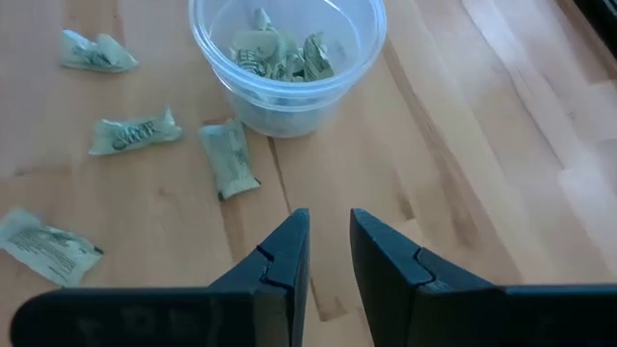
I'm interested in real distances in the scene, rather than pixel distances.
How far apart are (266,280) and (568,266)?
264 mm

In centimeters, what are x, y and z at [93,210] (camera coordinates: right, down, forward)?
(-13.6, 2.4, 19.8)

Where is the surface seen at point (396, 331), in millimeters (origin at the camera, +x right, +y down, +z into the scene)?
(19, 34, 67)

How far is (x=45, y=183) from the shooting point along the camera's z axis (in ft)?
0.656

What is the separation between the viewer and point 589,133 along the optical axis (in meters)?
0.274

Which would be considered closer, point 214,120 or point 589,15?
point 214,120

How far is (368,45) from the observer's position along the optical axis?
17.3 centimetres

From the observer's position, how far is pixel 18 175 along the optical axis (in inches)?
7.85

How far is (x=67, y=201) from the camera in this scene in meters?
0.198

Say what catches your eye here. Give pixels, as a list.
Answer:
- cup (287, 104)

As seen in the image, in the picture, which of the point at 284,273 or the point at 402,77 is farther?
the point at 402,77

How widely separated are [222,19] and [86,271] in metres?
0.171

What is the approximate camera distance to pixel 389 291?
0.227 feet

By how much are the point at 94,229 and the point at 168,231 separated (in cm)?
4.4

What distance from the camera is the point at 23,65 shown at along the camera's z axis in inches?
8.91

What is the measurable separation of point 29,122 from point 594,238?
41.9cm

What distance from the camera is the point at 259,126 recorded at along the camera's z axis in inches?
8.45
